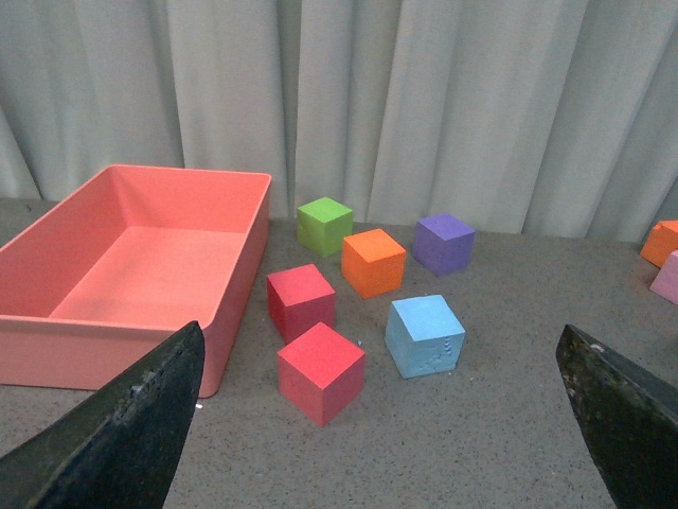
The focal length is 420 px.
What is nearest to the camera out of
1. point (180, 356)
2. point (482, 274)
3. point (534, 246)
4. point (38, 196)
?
point (180, 356)

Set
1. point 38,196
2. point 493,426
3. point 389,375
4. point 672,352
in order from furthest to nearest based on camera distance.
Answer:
point 38,196, point 672,352, point 389,375, point 493,426

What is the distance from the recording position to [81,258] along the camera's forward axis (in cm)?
55.0

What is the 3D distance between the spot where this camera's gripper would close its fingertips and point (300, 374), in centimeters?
29.0

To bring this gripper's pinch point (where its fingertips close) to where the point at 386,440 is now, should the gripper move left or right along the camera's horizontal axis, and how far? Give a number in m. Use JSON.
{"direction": "right", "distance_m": 0.034}

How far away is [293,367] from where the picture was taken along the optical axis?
380mm

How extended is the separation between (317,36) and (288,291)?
0.345 metres

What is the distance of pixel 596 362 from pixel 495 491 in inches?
12.91

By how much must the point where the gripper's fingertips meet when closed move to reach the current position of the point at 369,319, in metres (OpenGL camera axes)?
(0.028, -0.054, -0.423)

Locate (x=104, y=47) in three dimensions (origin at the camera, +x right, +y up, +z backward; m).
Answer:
(-0.327, 0.298, -0.585)

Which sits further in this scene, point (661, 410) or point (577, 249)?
point (577, 249)

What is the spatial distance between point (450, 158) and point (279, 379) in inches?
17.18

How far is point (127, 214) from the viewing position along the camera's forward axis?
65.7 cm

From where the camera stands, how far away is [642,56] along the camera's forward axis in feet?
1.844

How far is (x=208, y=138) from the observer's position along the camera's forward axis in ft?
2.178

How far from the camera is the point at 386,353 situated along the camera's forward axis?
1.565 feet

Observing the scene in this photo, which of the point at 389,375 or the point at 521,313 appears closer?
the point at 389,375

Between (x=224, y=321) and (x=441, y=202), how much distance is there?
44.3 cm

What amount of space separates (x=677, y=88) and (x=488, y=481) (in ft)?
2.031

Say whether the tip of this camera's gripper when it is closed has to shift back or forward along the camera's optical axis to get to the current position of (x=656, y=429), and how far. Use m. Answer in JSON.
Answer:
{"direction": "back", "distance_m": 0.030}

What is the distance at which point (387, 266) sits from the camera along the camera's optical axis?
0.543m

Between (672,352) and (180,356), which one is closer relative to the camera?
(180,356)

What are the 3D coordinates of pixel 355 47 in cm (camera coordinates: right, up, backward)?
(2.4, 30.1, -59.3)

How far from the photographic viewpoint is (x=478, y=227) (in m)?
0.719

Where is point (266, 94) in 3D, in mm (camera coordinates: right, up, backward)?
(-105, 243, -616)

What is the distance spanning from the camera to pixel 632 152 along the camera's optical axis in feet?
2.151

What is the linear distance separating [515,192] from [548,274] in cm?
14.3
